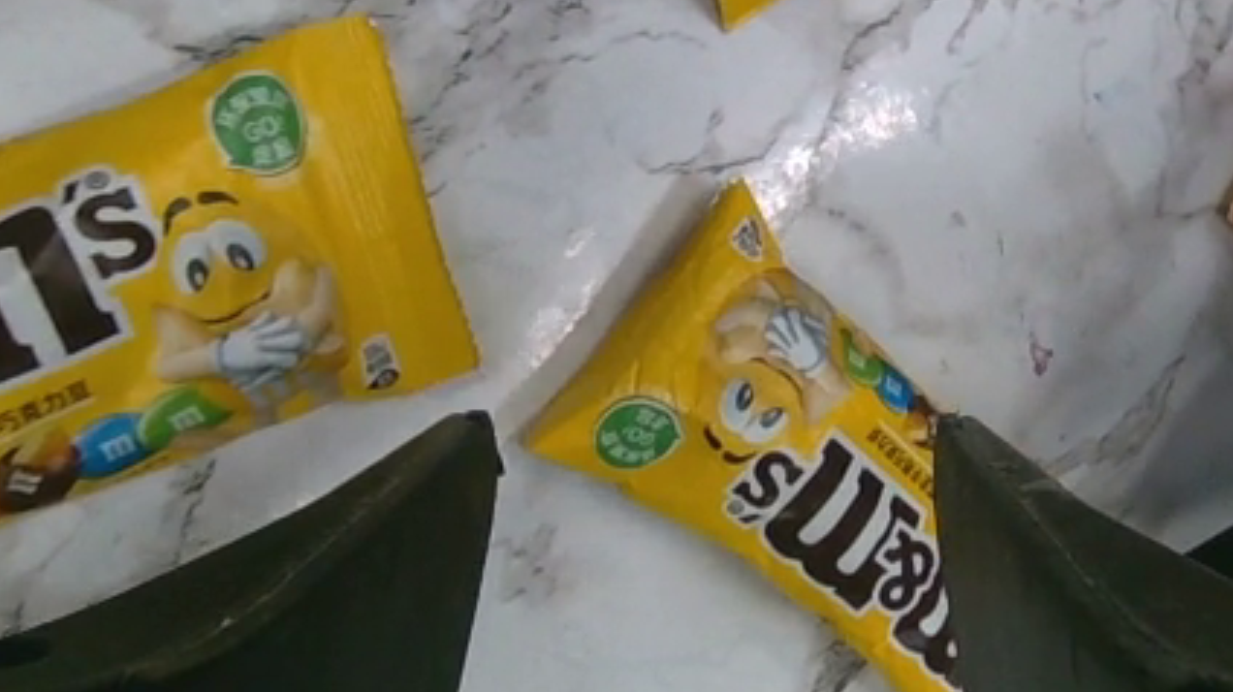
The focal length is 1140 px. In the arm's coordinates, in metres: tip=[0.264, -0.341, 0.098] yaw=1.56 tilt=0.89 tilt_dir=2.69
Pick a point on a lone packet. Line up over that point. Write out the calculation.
Lone packet: pixel (795, 460)
Spot straight below the gripper: (535, 362)
Offset right in the image ≈ 0.043 m
Offset up in the image ≈ -0.019 m
Image right, in the arm's axes = (cos(yaw), sin(yaw)) = (cos(1.56), sin(1.56)) = (0.011, 1.000)
Image up, in the arm's axes = (-sin(yaw), cos(yaw)) = (-1.000, 0.011)
Move = offset right × image right + offset up × image up = 0.043 × (0.011, 1.000) + (-0.019) × (-1.000, 0.011) = (0.019, 0.043) m
Target = tip + move = (0.264, -0.341) + (0.019, 0.043) = (0.283, -0.298) m
Distance to move = √(0.019² + 0.043²) = 0.047 m
Lined up to begin with (within 0.02 m)? 0.047 ≥ 0.02, so no
